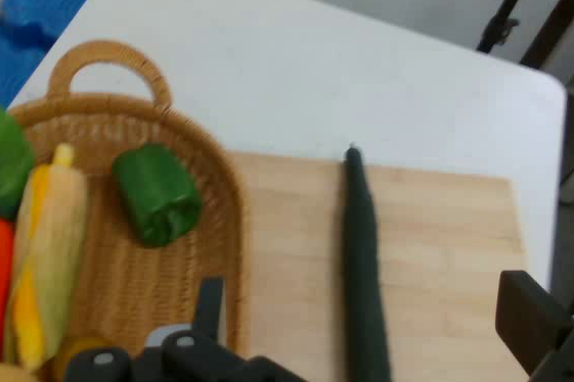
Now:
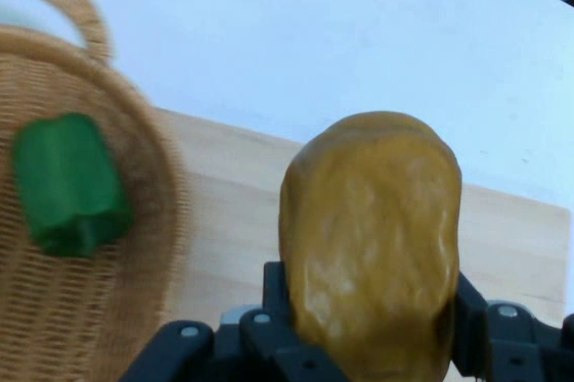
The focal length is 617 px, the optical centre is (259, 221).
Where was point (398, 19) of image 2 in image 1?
[359, 77]
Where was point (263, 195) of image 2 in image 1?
[289, 198]
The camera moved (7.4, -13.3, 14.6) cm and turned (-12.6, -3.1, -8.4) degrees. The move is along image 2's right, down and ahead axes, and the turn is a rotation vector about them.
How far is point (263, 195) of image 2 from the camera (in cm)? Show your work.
In image 1: (289, 198)
Lens distortion: small
With the camera's turn undone = (289, 198) rotated by (12.6, 3.1, 8.4) degrees = (337, 66)
Shift in y = 66 - 195 = -129 px
Pixels from centre = 66 - 221 = -155 px
Depth = (focal length * move down - pixels from centre * move ahead) / shift = (617 * (-13.3) - (-155) * 14.6) / (-129) = (-8206.1 - (-2263)) / (-129) = -5943.1 / (-129) = 46.1 cm
